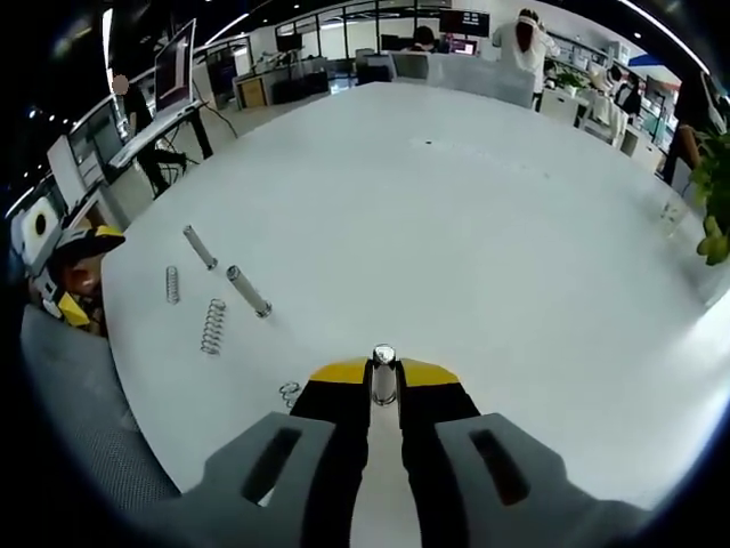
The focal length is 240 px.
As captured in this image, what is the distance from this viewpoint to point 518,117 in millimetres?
601

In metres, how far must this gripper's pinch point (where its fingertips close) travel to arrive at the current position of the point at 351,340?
0.057

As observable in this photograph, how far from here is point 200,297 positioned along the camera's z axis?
0.692ft

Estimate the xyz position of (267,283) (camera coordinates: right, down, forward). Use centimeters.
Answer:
(-10.4, 2.1, 22.0)

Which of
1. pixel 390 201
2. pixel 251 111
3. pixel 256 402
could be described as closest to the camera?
pixel 256 402

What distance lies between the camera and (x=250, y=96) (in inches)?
135.57

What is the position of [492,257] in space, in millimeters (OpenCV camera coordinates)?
(120, -5, 226)

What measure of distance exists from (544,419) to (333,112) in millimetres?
764

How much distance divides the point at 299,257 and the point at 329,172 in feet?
0.611

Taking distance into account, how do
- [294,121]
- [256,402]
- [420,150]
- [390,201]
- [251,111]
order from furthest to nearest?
[251,111], [294,121], [420,150], [390,201], [256,402]

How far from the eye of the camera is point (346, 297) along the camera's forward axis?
0.674ft

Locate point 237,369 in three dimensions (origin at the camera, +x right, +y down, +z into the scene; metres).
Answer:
(-0.111, 0.088, 0.161)

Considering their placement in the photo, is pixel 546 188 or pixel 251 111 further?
pixel 251 111

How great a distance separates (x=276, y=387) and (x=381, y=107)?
0.698m

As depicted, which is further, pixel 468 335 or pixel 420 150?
pixel 420 150

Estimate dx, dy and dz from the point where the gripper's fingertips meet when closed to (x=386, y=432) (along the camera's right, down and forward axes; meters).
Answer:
(0.004, 0.049, 0.005)

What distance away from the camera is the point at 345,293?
208 millimetres

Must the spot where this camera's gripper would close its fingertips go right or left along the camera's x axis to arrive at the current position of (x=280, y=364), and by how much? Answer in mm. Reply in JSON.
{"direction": "left", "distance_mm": 77}

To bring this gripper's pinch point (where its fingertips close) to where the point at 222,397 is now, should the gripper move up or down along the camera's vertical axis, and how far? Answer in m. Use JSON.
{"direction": "down", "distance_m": 0.047}

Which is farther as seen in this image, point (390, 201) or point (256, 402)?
point (390, 201)

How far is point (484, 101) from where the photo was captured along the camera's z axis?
700 mm

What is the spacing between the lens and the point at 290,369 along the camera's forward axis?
0.535ft

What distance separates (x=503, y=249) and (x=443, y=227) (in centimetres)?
7.2

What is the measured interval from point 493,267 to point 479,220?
73 millimetres

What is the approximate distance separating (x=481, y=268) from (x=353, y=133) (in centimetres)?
40.7

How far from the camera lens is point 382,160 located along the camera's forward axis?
1.263ft

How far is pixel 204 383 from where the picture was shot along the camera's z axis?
149mm
